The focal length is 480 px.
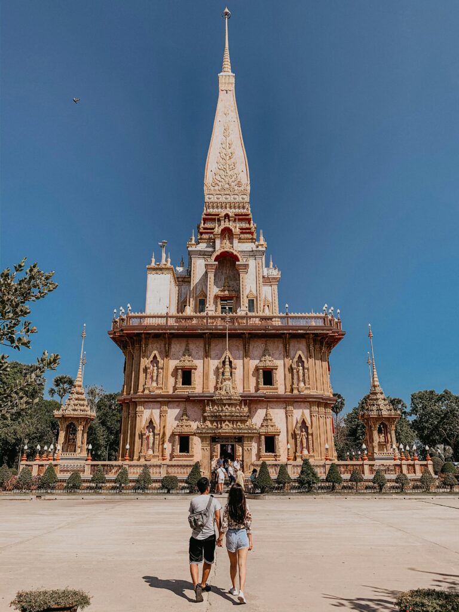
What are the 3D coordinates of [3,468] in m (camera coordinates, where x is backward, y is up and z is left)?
(-28.08, -9.60, 13.30)

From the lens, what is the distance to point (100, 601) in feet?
20.9

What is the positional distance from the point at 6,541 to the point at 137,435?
24.1 meters

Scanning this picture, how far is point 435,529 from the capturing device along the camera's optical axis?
12.8m

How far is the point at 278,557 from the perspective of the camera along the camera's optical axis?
9195 mm

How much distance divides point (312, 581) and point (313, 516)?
355 inches

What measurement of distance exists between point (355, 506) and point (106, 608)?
15.9 meters

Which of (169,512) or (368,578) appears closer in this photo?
(368,578)

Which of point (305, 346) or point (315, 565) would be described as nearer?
point (315, 565)

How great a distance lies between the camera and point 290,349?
3703 centimetres

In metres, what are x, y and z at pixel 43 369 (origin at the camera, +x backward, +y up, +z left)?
(-8.19, -1.09, 3.20)

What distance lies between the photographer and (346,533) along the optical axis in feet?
39.6

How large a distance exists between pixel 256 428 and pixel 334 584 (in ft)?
76.8

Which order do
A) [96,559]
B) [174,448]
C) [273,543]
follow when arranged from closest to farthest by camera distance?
[96,559] < [273,543] < [174,448]

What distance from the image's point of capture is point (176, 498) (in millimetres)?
24375

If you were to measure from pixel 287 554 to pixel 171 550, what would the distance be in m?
2.45

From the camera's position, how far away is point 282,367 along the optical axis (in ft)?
120

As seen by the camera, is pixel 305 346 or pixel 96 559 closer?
pixel 96 559

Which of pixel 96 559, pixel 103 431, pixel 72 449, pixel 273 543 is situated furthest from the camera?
pixel 103 431

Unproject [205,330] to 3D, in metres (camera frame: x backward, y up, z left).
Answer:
(-36.16, -1.84, 1.79)

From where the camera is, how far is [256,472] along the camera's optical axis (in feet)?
90.5

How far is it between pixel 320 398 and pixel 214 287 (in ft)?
49.0

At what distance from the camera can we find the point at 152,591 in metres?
6.92
